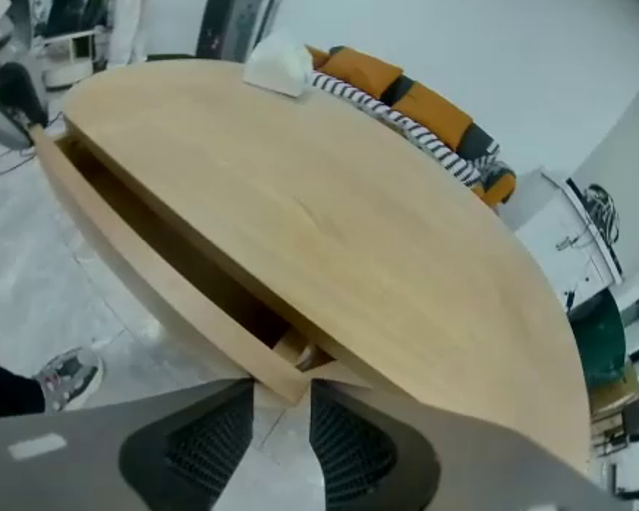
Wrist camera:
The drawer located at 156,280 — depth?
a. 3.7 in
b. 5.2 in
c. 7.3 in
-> a
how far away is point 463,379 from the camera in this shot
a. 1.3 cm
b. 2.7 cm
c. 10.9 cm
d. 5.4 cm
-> c
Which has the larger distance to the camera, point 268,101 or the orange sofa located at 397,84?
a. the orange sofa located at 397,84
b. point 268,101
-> a
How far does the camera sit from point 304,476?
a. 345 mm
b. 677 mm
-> a
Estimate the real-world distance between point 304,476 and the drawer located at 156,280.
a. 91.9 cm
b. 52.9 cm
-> b
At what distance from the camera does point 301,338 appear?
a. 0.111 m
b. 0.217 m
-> a
